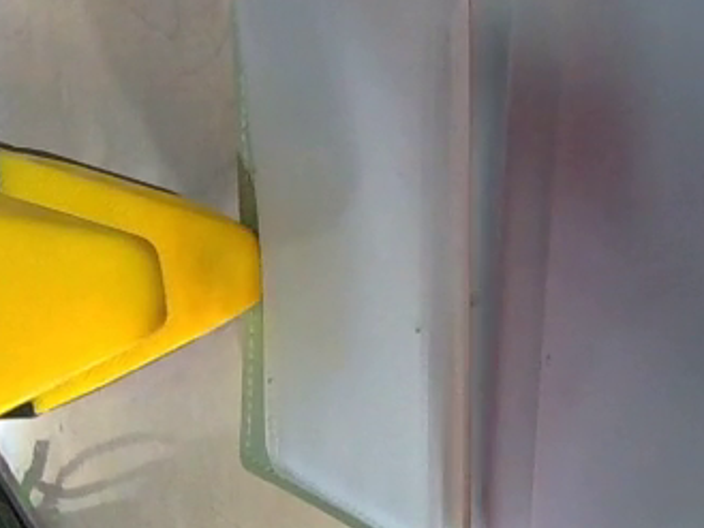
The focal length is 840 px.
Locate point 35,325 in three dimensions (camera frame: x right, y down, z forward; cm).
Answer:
(-4.5, 0.9, 12.6)

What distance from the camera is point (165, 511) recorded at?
25.9 cm

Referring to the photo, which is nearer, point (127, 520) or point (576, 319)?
point (576, 319)

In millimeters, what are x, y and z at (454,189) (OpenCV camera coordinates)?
(16, -11, 128)

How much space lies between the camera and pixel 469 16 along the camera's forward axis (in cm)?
12.5

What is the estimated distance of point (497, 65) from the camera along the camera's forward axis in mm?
121

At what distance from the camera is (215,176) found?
215mm

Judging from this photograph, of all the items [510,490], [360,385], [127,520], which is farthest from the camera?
[127,520]

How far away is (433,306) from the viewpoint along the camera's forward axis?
13.3 cm

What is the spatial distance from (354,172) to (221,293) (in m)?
0.046

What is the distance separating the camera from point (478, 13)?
0.124 m

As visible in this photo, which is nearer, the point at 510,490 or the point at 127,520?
the point at 510,490

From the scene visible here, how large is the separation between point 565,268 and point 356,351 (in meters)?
0.053

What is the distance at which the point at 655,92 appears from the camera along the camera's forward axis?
97mm

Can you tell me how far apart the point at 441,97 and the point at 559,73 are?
0.95 inches

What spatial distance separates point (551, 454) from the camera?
4.43 inches

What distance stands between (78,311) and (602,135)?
7.9cm

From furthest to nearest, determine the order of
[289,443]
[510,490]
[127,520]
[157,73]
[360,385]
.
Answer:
[127,520]
[157,73]
[289,443]
[360,385]
[510,490]

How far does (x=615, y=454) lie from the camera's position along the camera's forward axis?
0.339 feet

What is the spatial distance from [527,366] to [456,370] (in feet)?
0.051

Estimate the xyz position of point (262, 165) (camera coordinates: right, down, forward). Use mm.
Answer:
(-18, -20, 177)

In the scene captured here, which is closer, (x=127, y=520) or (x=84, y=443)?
(x=127, y=520)

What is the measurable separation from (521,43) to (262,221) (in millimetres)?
77
